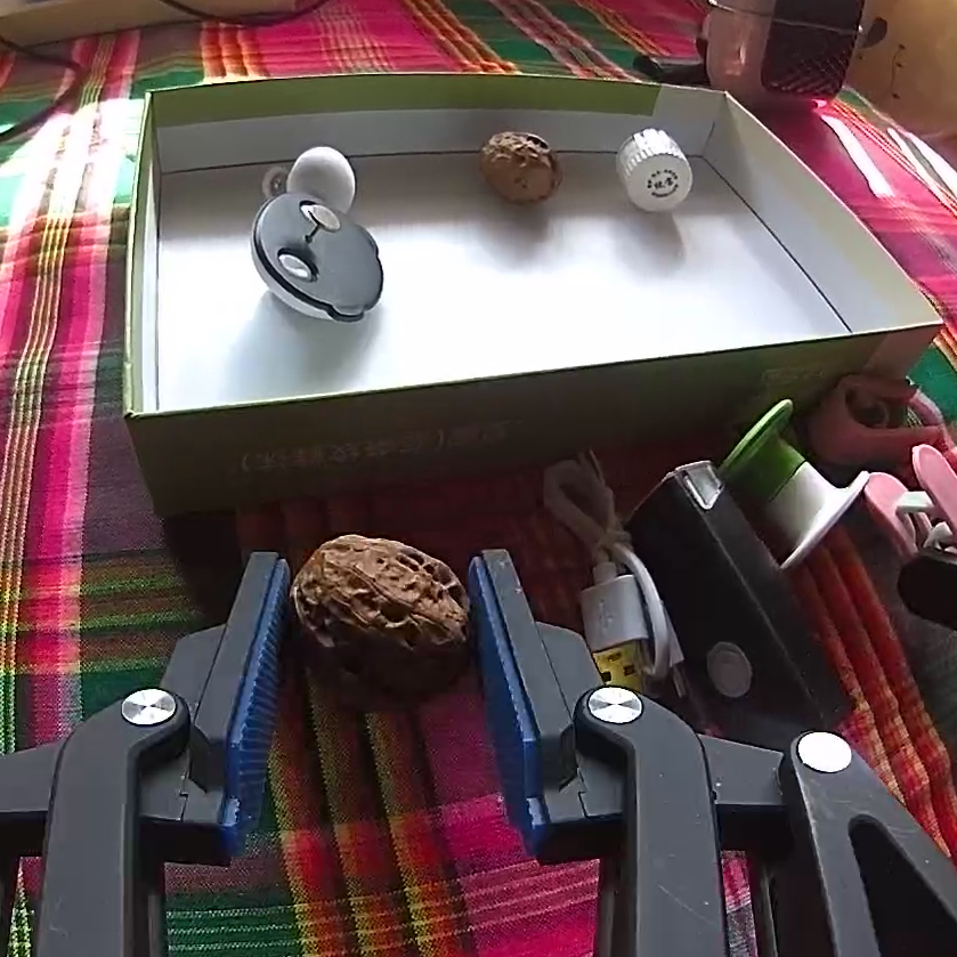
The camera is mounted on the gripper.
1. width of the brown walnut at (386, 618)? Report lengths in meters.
0.027 m
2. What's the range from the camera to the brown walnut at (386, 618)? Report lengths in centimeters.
10.2 cm
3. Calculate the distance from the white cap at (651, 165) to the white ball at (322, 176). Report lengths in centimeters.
12.1 cm
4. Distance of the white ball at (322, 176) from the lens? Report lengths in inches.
8.2 in
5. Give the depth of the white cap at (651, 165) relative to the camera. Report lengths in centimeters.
23.4 cm
